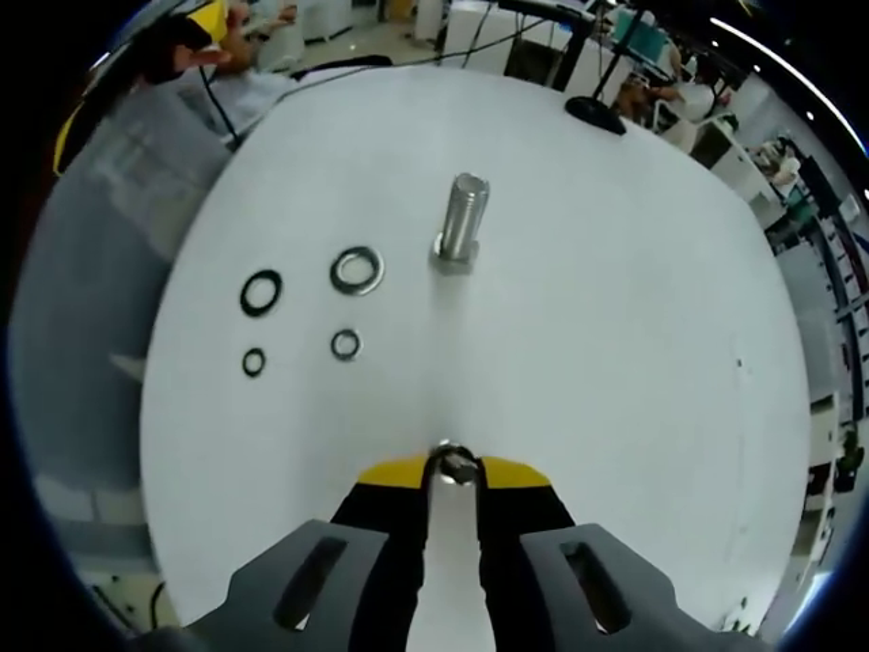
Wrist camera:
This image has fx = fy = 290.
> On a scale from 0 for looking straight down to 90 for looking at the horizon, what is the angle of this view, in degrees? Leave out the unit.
21
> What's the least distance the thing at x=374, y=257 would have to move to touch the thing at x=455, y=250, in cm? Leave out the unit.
3.1
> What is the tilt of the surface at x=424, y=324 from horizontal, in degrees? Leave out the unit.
0
